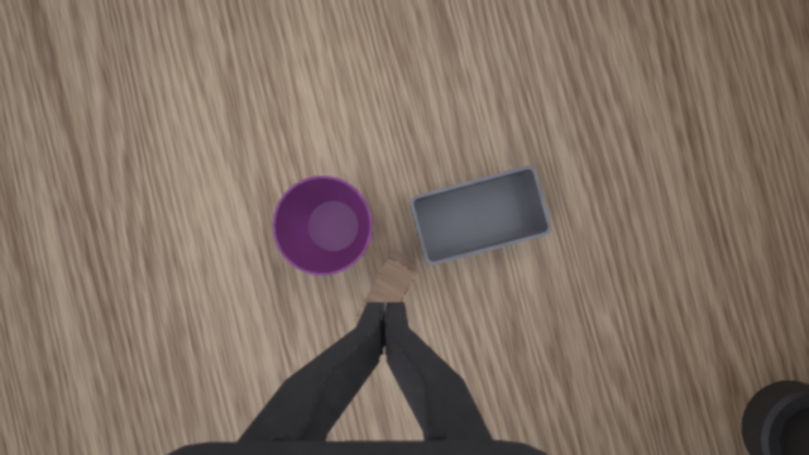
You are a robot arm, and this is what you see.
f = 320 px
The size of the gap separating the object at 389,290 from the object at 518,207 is 0.3 inches.
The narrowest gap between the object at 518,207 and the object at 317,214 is 1.3 inches.
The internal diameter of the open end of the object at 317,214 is 3.1 inches.
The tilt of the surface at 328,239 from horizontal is 0 degrees.
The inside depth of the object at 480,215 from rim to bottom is 1.1 inches.
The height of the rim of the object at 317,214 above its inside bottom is 1.5 inches.
